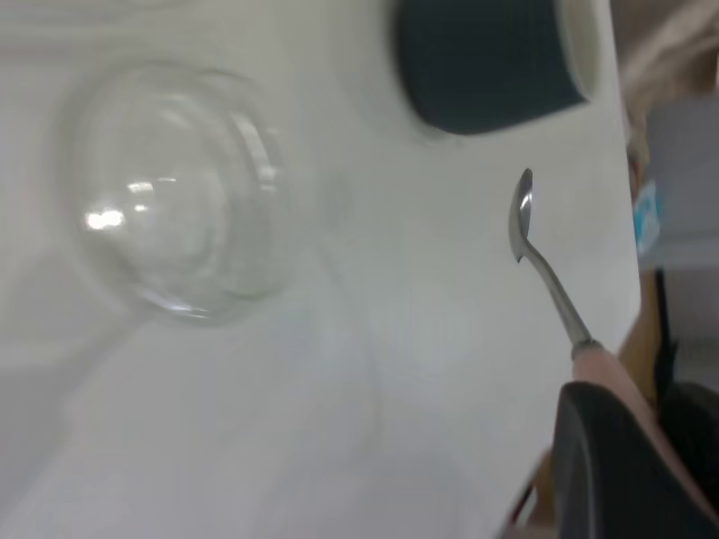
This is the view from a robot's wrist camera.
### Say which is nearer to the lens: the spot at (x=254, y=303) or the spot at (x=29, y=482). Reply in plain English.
Between the spot at (x=29, y=482) and the spot at (x=254, y=303), the nearer to the camera turns out to be the spot at (x=29, y=482).

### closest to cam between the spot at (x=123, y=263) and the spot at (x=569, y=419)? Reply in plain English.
Looking at the spot at (x=123, y=263) and the spot at (x=569, y=419), the camera sits closer to the spot at (x=569, y=419).

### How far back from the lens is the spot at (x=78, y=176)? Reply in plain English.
The spot at (x=78, y=176) has a depth from the camera of 8.0 inches.

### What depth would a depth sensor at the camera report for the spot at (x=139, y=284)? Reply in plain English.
The depth of the spot at (x=139, y=284) is 8.6 inches.

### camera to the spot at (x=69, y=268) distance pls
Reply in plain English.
The spot at (x=69, y=268) has a depth from the camera of 7.8 inches.

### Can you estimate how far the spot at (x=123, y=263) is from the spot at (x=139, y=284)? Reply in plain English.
Measured in 3D, the distance from the spot at (x=139, y=284) to the spot at (x=123, y=263) is 0.4 inches.

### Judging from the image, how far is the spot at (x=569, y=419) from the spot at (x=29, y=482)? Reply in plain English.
The estimated distance from the spot at (x=29, y=482) to the spot at (x=569, y=419) is 5.6 inches.

